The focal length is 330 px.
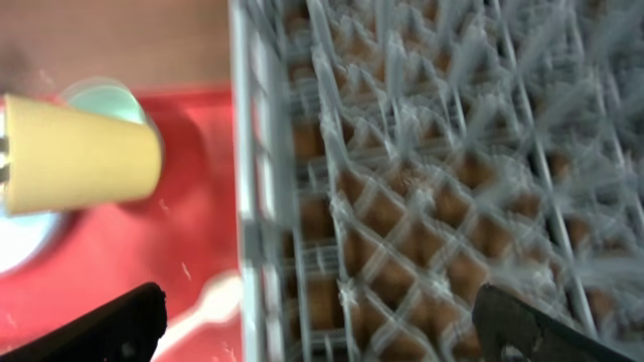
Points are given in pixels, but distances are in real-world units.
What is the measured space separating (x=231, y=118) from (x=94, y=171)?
0.492 feet

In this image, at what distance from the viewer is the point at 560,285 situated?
23.6 cm

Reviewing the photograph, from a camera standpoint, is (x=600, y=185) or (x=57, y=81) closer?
(x=600, y=185)

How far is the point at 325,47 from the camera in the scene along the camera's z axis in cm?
28.6

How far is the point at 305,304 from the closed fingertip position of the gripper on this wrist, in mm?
190

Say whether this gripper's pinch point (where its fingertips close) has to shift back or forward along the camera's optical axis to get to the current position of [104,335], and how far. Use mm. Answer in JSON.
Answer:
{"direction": "back", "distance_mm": 26}

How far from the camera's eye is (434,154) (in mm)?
279

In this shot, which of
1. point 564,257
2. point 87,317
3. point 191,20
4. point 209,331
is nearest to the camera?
point 87,317

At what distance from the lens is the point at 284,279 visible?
270 millimetres

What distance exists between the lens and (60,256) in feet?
1.121

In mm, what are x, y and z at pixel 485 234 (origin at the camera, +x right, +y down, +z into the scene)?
(135, 45, 264)

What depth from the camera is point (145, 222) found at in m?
0.331

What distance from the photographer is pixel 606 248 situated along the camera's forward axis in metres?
0.233

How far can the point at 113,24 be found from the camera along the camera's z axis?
0.414 m

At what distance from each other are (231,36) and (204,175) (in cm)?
16.5

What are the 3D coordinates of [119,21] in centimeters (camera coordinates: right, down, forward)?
(-25.5, -20.2, 41.3)

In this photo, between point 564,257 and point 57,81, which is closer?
point 564,257

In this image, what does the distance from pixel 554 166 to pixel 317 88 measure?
210 mm

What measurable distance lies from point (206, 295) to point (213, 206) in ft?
0.270

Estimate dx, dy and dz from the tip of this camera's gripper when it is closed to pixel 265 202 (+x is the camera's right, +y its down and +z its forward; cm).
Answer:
(-3.8, -1.9, 13.8)

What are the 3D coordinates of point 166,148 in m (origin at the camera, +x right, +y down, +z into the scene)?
(-0.163, -0.034, 0.348)

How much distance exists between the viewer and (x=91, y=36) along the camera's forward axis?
1.367 feet

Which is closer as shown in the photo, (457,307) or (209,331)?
(457,307)

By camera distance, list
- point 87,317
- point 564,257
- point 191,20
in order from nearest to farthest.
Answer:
point 87,317
point 564,257
point 191,20

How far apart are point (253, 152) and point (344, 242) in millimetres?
117

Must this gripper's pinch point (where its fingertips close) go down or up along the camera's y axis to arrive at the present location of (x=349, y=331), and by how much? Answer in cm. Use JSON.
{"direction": "down", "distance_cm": 8.4}

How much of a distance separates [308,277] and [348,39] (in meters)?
0.227
